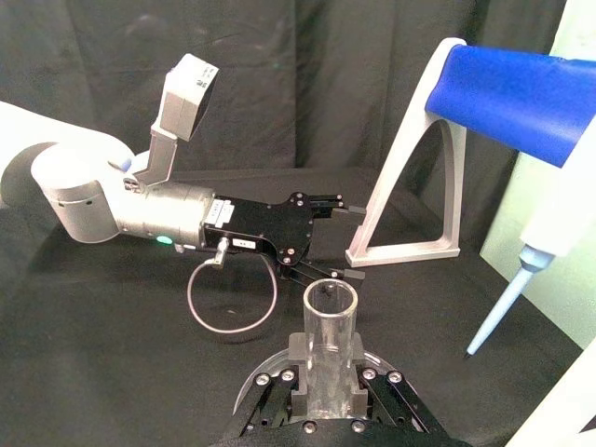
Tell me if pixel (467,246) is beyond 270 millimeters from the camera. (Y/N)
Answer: Y
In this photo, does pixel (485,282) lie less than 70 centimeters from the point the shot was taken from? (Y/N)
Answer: Y
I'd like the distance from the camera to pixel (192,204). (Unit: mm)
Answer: approximately 327 millimeters
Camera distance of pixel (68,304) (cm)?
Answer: approximately 39.5 centimeters
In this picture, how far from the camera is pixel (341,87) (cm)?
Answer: approximately 72.4 centimeters
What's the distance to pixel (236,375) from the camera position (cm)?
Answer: approximately 33.1 centimeters
